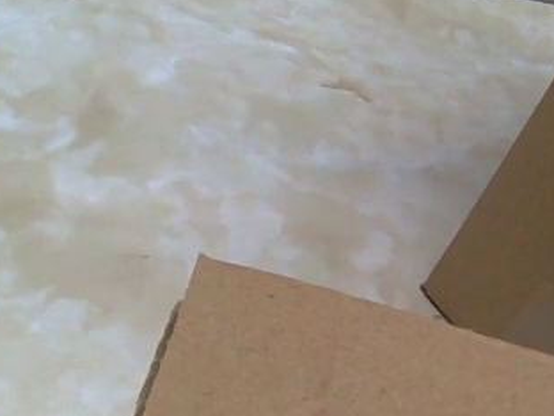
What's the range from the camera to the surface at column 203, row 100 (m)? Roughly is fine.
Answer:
approx. 0.32 meters
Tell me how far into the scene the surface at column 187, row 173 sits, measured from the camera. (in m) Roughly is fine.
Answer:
approx. 0.30 meters
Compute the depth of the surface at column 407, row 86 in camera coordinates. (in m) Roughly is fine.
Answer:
approx. 0.36 meters
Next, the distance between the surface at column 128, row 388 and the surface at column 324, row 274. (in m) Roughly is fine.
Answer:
approx. 0.09 meters
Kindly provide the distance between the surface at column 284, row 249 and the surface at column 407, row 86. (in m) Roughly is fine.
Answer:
approx. 0.13 meters
